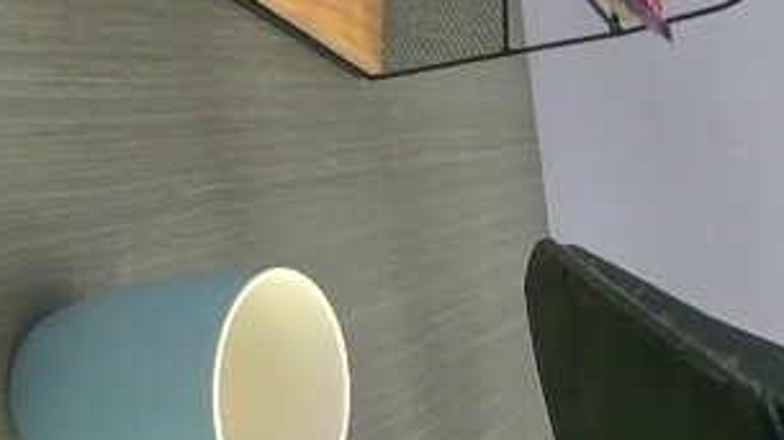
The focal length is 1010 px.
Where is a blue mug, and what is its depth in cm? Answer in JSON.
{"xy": [188, 392], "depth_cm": 30.6}
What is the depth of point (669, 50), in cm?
86.1
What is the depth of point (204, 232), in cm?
47.6
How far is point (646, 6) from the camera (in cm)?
46.7
